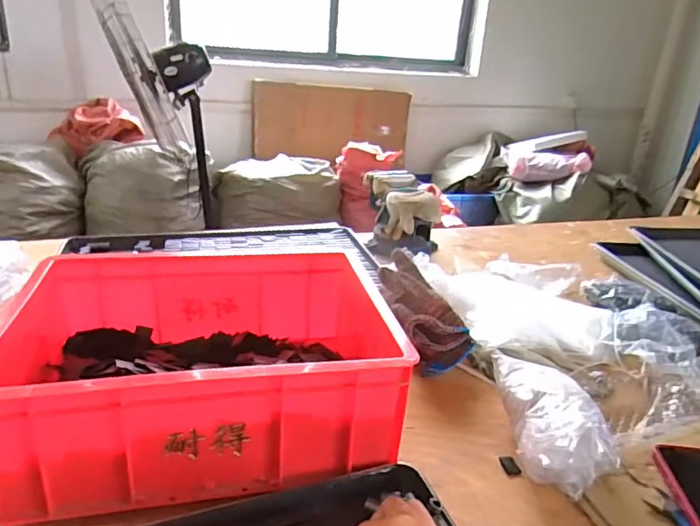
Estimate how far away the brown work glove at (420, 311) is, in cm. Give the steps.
Edges: (395, 249), (453, 367)
Physical size ~ 19.8 cm
Size in the image = sqrt((453 - 395)**2 + (367 - 249)**2) = 131 px
Focal length ~ 530 px
Distance from the camera = focal length * physical size / size in the image = 530 * 19.8 / 131 = 80.1 cm
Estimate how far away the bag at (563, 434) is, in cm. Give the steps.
Edges: (491, 354), (619, 467)
Physical size ~ 19.8 cm
Size in the image = sqrt((619 - 491)**2 + (467 - 354)**2) = 171 px
Distance from the camera = focal length * physical size / size in the image = 530 * 19.8 / 171 = 61.4 cm
